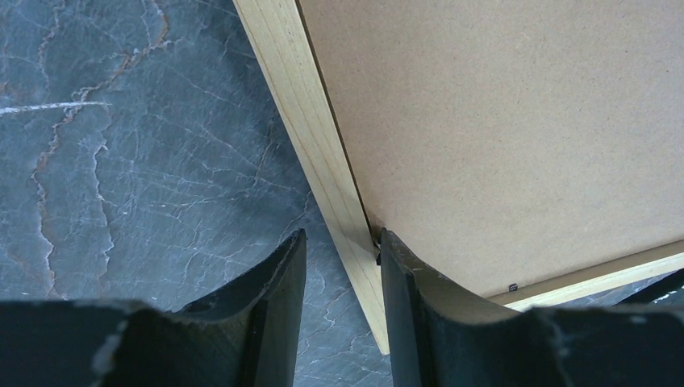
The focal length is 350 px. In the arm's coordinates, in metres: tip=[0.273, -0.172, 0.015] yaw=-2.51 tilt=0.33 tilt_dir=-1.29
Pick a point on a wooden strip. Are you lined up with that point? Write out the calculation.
Wooden strip: pixel (659, 261)
Going straight down, the gripper lands at: (343, 237)
Offset right in the picture: about 0.176 m
Offset up in the picture: about -0.039 m
Picture right, in the arm's axes = (cos(yaw), sin(yaw)) = (cos(-2.51), sin(-2.51)) = (-0.807, -0.590)
Picture up, in the arm's axes = (-sin(yaw), cos(yaw)) = (0.590, -0.807)
Move = offset right * picture right + offset up * picture up = 0.176 * (-0.807, -0.590) + (-0.039) * (0.590, -0.807) = (-0.165, -0.072) m
Goal = tip + move = (0.273, -0.172) + (-0.165, -0.072) = (0.108, -0.244) m
Distance to move = sqrt((-0.165)^2 + (-0.072)^2) = 0.180 m
Lined up (within 0.02 m)? 0.180 >= 0.02, so no
